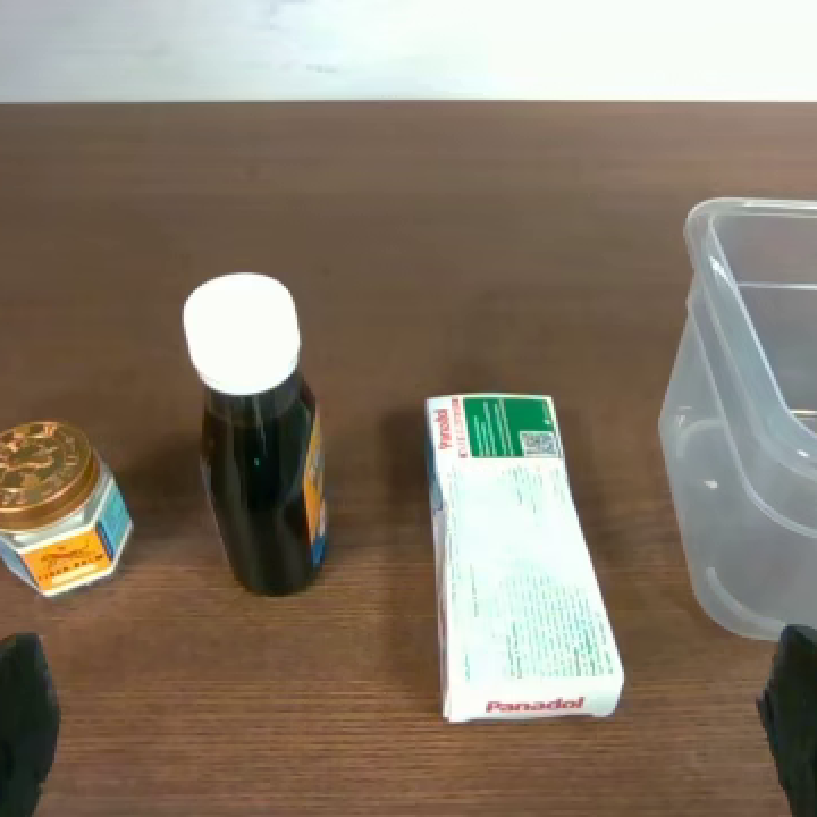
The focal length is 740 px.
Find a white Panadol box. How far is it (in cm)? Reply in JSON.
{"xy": [529, 647], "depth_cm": 21.9}
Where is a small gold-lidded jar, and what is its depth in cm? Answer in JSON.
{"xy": [48, 509], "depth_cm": 22.9}
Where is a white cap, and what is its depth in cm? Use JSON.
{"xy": [241, 318], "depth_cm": 19.6}
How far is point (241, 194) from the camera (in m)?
0.469
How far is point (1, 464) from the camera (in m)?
0.235
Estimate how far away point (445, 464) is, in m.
0.268
